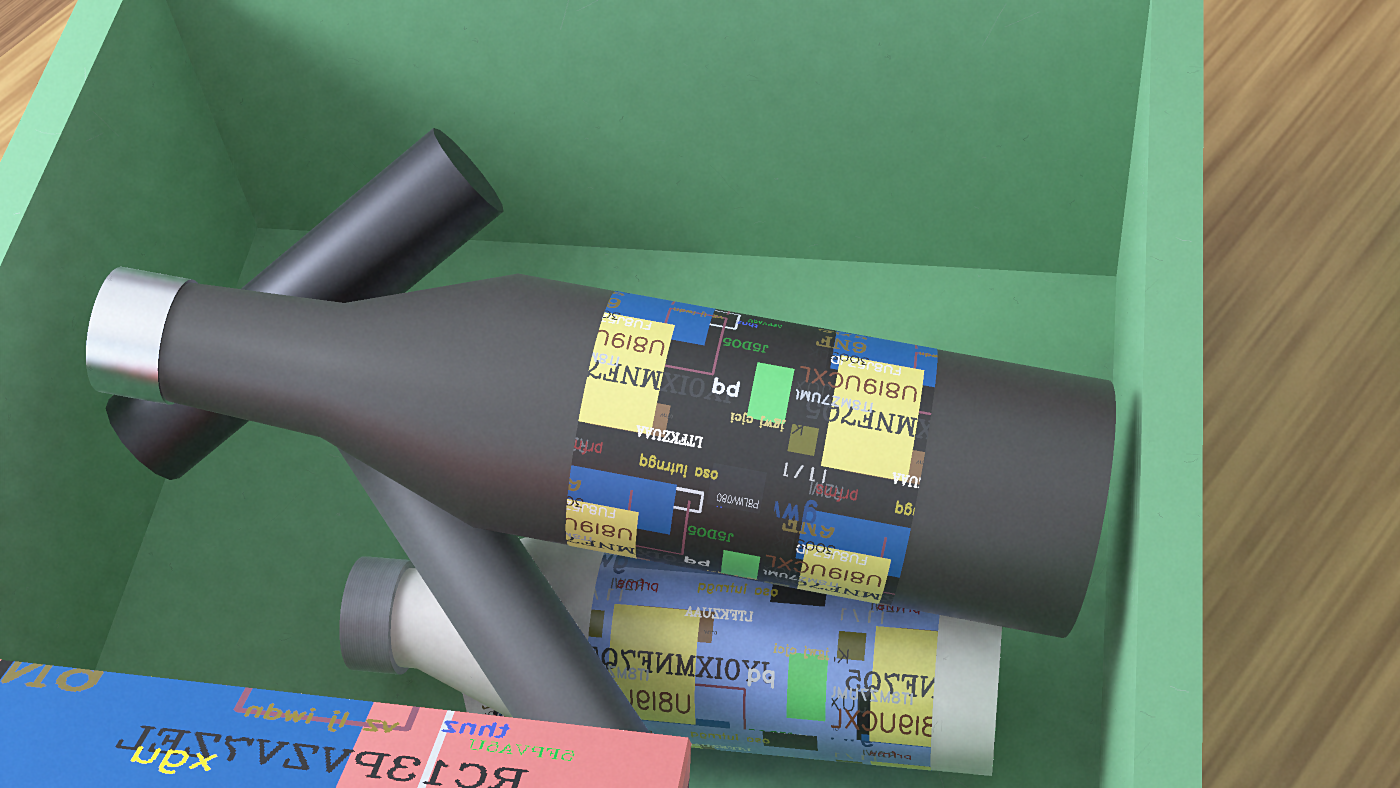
How much depth separates point (x=1077, y=488) from point (x=1103, y=113), in cm? No need to be exact. Say it as you would aloud.
twelve centimetres
please estimate depth for the bottle near (x=723, y=658)
I need it in cm. No need to be exact. Say it as you would aloud.
forty-eight centimetres
Tell me the distance from the viewpoint to point (x=282, y=348). I need it in cm. No need to be exact. Say it as you would aloud.
forty-five centimetres
Checking: how far is point (x=682, y=39) from my camera right now, in cm? No need to be exact. Say it as you would aloud.
fifty-five centimetres
What distance is point (x=957, y=653) from the camera at, in cm? No need to be exact. Say it as you would aloud.
forty-seven centimetres
Guess how far point (x=213, y=73) is from the lens. I need it in cm. No need to be exact. Say it as you would aloud.
fifty-nine centimetres
